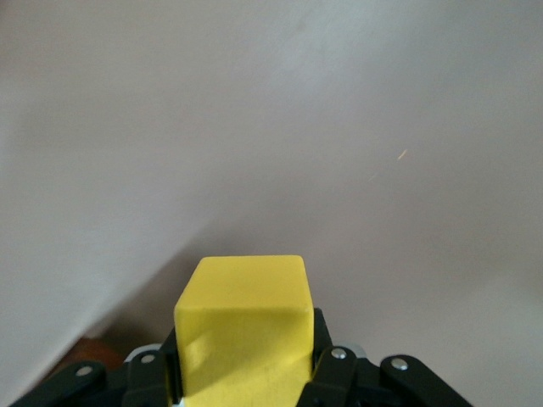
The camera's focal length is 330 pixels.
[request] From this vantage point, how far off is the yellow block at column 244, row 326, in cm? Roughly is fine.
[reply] approx. 12 cm
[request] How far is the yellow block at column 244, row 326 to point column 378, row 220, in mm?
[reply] approx. 359 mm
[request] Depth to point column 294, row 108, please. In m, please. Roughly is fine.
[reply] approx. 0.41 m
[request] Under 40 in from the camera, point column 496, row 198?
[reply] yes
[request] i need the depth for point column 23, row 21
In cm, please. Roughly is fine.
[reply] approx. 38 cm
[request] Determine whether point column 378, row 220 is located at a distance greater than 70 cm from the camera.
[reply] no
